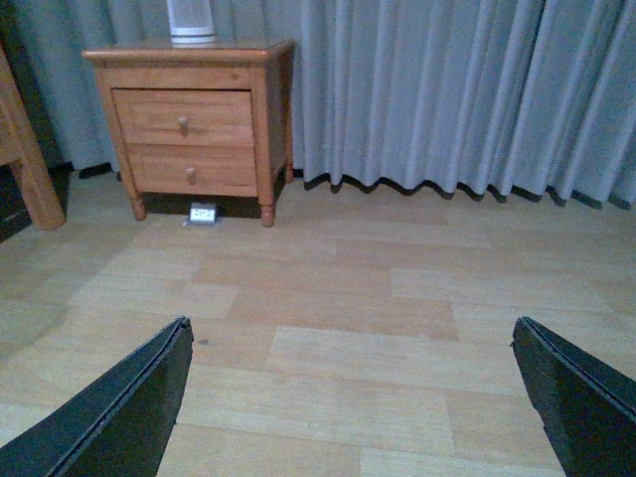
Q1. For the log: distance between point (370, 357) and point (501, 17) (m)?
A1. That's roughly 0.992 meters.

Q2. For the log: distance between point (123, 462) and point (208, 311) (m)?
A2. That's roughly 0.880 meters.

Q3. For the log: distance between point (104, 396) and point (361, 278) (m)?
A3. That's roughly 0.961 meters.

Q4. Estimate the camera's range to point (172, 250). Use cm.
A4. Close to 112.5 centimeters.

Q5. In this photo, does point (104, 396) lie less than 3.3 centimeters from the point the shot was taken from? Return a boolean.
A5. false

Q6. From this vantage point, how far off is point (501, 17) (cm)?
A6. It's roughly 108.9 centimeters from the lens.

